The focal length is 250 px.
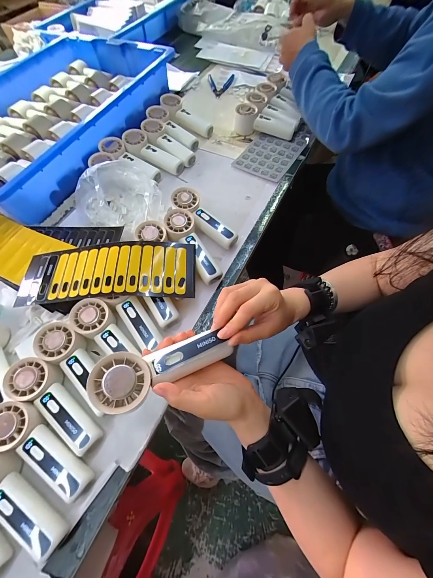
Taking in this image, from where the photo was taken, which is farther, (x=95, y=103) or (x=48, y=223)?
(x=95, y=103)

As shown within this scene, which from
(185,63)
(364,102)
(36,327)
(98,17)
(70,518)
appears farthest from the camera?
(98,17)

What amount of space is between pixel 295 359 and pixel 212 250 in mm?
266

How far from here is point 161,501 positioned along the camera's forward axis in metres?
0.746

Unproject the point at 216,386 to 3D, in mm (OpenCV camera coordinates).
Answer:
(0, 105, 267)

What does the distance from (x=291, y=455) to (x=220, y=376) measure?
11.5cm

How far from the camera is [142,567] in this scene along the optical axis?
2.405ft

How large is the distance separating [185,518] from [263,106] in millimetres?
1370

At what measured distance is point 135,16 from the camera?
1.169m

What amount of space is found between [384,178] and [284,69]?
53.1cm

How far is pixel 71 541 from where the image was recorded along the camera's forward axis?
30.8cm

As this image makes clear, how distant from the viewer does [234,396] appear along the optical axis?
0.261 meters

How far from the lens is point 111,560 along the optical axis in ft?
1.734

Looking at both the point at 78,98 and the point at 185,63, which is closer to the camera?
the point at 78,98

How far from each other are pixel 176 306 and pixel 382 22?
3.937 feet

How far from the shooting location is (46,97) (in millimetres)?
792

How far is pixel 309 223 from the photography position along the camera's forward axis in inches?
38.24

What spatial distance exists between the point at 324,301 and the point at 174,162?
47.8 centimetres

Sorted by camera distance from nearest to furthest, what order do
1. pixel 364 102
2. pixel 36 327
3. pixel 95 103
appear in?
pixel 36 327 < pixel 364 102 < pixel 95 103

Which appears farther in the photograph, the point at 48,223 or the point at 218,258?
the point at 48,223

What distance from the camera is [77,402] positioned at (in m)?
0.366

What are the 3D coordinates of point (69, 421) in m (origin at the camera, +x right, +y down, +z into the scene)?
(-0.200, 0.180, 0.340)

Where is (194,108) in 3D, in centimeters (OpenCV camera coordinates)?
(-6.3, -53.2, 73.4)
